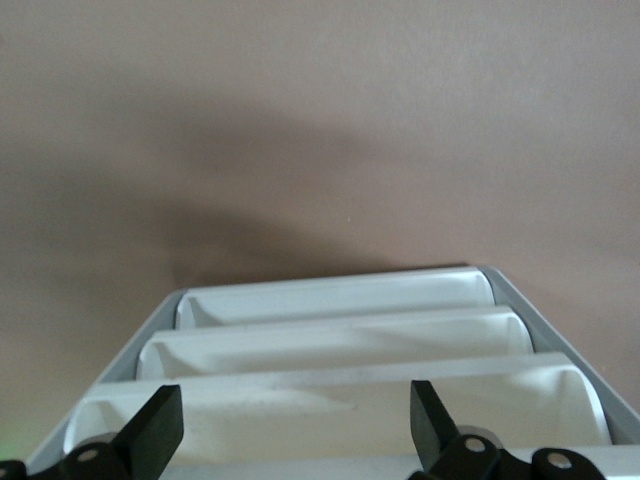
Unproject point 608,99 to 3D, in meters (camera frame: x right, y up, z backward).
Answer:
(0.211, 0.107, -0.284)

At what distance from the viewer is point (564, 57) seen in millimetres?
274

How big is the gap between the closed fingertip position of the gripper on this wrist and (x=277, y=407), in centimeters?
4.0

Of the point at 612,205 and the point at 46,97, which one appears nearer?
the point at 46,97

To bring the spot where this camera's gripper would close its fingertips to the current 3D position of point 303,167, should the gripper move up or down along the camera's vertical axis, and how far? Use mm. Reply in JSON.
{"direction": "up", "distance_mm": 123}

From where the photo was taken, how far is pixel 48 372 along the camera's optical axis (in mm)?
385

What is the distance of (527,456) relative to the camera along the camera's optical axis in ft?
0.53

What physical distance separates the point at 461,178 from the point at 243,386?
0.23 meters

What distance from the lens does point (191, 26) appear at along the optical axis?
0.888 ft

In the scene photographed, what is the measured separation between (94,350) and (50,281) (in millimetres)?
79

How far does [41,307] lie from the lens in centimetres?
35.7

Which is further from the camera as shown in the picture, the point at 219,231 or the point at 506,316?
the point at 219,231

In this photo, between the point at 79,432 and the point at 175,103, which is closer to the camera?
the point at 79,432

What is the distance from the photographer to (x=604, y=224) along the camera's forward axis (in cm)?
31.9

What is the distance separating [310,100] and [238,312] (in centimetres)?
18.2

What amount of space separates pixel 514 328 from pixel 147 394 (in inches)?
8.58

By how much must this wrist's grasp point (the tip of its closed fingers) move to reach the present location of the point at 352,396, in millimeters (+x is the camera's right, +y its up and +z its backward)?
(25, -14, -29)

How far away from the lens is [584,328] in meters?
0.36

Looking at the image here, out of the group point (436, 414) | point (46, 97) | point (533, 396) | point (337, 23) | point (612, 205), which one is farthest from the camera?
point (612, 205)

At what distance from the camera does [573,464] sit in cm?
9.3

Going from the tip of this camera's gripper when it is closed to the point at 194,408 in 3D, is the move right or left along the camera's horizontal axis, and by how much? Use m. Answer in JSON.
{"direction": "left", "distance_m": 0.055}

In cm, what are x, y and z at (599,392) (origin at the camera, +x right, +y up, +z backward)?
(13.1, -7.0, -18.2)

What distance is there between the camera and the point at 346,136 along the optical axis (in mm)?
297

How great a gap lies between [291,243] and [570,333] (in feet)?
0.89

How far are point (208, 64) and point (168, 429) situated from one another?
24.5 cm

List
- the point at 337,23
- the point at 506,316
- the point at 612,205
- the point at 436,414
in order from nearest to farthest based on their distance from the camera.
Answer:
the point at 436,414 < the point at 506,316 < the point at 337,23 < the point at 612,205

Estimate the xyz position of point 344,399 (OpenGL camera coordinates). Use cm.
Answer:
(1.1, -7.8, -19.4)
